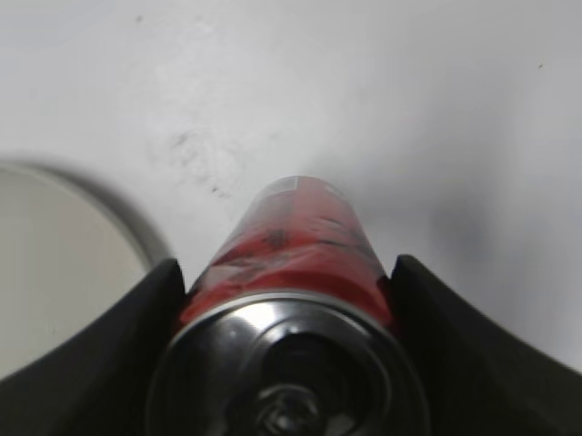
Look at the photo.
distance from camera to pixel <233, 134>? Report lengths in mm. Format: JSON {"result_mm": 285}
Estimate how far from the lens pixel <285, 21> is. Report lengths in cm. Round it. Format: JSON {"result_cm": 27}
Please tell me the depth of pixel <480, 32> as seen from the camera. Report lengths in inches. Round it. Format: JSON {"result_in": 11}
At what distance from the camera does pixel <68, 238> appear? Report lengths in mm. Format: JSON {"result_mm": 299}
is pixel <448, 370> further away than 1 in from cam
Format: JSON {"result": true}
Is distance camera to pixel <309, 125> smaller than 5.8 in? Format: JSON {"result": false}
